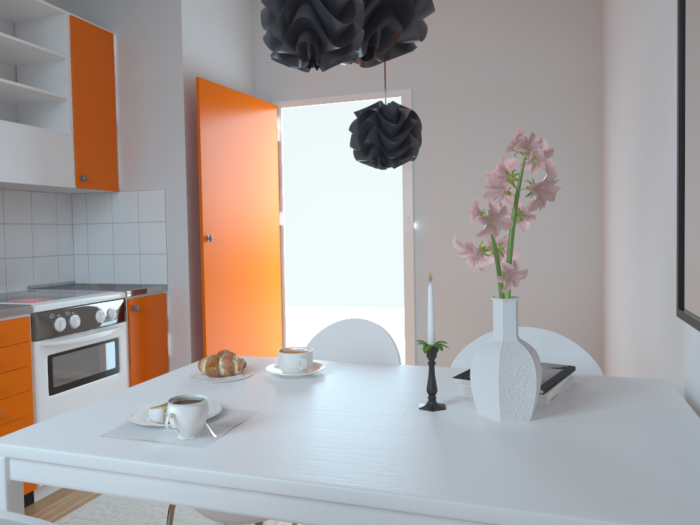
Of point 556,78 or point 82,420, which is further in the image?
point 556,78

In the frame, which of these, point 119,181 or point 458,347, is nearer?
point 119,181

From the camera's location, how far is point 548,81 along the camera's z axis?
3.64 metres

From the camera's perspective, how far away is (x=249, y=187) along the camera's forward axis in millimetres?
3842

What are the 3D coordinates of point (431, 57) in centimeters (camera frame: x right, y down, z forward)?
(63, -126, 386)

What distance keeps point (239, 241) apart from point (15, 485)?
265cm

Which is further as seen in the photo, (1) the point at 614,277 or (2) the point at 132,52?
(2) the point at 132,52

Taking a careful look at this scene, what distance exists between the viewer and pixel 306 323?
585 inches

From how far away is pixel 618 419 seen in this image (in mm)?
1190

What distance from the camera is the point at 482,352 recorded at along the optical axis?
1.22 m

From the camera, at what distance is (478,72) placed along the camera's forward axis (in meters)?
3.77

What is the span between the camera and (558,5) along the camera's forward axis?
3.60 metres

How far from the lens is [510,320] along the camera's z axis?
121 centimetres

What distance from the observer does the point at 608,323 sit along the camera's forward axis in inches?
127

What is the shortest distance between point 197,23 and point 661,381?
3.11 meters

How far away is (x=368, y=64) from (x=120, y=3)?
279cm

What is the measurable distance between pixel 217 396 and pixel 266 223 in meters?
2.68

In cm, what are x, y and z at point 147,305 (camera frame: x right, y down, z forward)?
(-101, 28, 333)

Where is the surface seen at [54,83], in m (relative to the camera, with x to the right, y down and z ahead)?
(-1.49, -0.92, 3.25)

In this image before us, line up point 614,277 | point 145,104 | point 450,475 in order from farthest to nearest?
point 145,104
point 614,277
point 450,475

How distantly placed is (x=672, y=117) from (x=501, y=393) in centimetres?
92

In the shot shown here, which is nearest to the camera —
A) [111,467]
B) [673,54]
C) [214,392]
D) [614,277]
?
[111,467]

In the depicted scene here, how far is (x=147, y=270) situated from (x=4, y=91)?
3.89 feet
